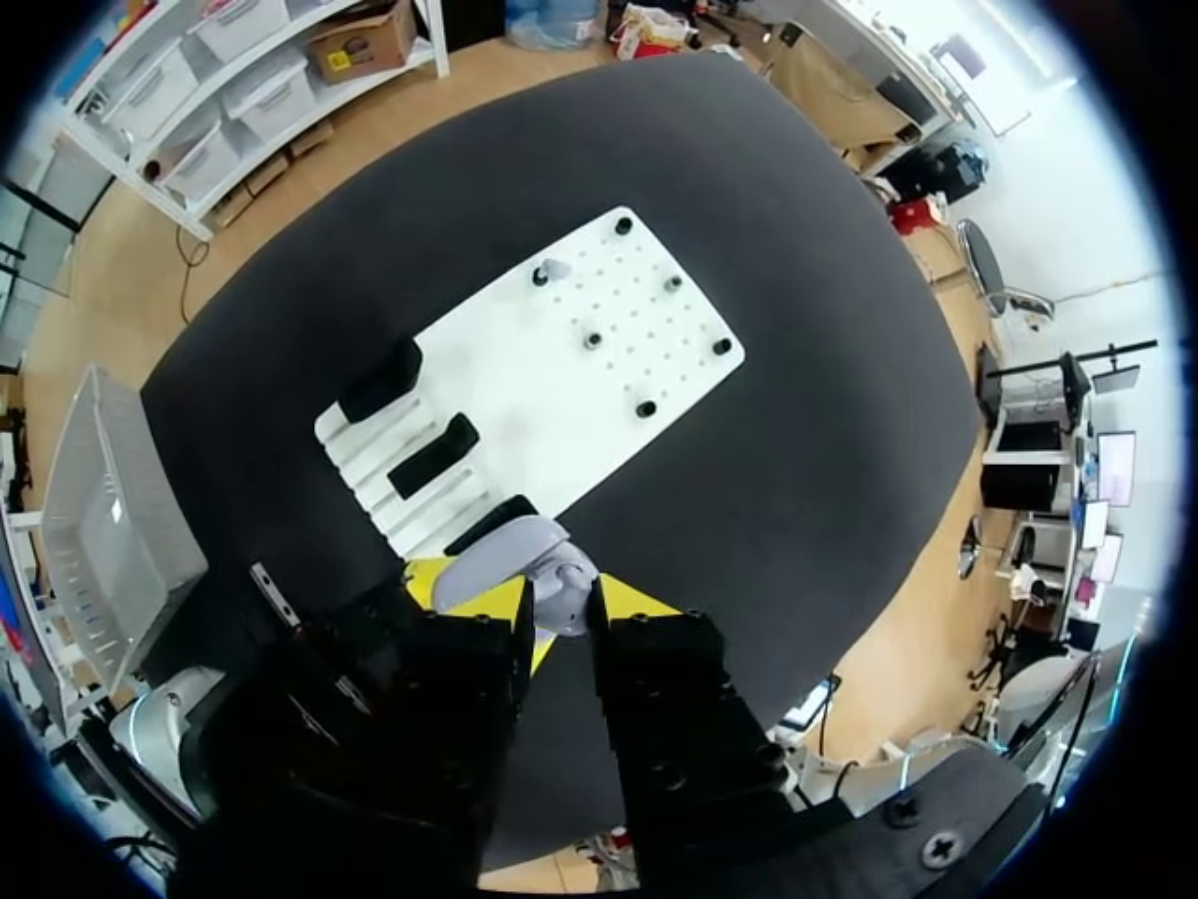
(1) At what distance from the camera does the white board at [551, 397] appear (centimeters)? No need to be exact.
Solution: approximately 27 cm
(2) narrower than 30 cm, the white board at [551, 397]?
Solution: yes
